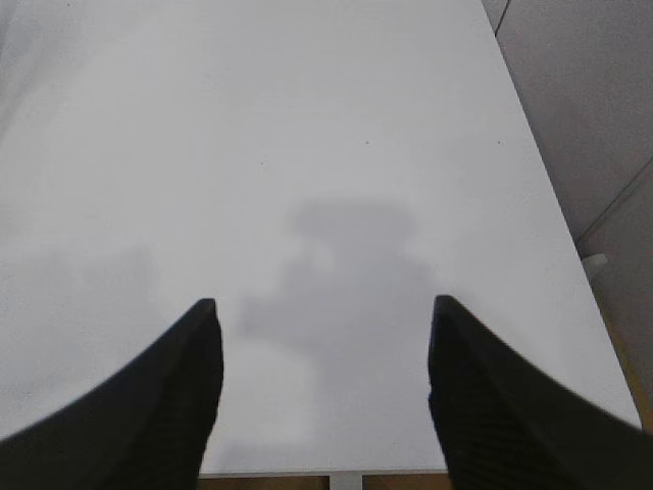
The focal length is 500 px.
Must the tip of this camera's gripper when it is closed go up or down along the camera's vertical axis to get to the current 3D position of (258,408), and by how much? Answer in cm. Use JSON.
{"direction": "down", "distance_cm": 9.5}

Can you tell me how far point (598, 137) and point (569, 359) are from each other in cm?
34.3

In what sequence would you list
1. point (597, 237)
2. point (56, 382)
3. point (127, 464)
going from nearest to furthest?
1. point (127, 464)
2. point (56, 382)
3. point (597, 237)

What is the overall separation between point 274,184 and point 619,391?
0.309 m

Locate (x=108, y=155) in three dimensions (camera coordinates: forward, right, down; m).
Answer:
(0.437, -0.191, -0.061)

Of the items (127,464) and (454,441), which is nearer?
(127,464)

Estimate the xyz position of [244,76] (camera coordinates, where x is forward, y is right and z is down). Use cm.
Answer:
(51.3, -8.6, -15.3)

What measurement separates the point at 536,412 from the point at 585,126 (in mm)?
643

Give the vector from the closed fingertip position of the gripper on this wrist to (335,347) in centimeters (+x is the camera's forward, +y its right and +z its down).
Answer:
(24.0, 0.6, 6.2)

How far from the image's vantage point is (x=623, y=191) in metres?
0.576

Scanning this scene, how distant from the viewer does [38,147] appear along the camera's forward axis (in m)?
0.434

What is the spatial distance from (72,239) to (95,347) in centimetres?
9.3

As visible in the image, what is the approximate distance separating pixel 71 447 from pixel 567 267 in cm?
42.4

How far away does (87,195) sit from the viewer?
41.2cm

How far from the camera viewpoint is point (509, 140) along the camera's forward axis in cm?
49.8

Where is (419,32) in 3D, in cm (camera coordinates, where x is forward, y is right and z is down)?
(58.4, 10.6, -22.5)

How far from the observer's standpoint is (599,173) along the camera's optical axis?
0.611 meters

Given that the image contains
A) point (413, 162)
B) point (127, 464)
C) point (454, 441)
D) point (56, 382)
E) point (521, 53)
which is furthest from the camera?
point (521, 53)

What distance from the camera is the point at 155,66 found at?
508 mm

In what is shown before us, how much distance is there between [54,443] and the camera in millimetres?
65

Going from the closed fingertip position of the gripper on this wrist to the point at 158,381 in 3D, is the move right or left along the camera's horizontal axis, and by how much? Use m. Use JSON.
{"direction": "left", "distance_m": 0.026}

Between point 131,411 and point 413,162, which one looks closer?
point 131,411

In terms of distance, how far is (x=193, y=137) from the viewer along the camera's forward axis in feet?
1.508

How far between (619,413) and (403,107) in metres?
0.323

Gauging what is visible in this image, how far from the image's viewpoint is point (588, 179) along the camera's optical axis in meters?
0.632

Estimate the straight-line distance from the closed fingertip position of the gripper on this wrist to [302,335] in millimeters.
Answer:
249

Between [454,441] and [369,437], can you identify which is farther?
[369,437]
